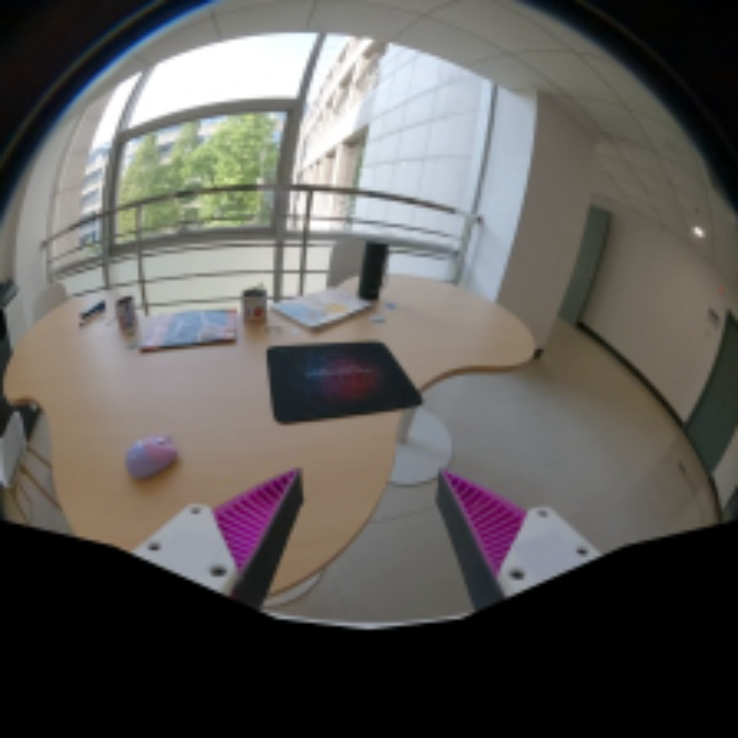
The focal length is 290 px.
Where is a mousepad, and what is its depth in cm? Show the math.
Location: (344, 380)
Edge pixels: (272, 386), (403, 372)
Size in the image = √((403 − 272)² + (386 − 372)²) = 132 px
True size ≈ 29.0 cm
Distance from the camera = focal length × true size / size in the image = 290 × 29.0 / 132 = 63.7 cm
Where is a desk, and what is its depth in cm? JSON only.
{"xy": [199, 390], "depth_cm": 50.3}
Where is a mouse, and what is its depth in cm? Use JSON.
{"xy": [153, 456], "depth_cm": 32.4}
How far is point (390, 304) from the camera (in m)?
1.01
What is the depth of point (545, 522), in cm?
8.6
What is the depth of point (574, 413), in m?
1.90
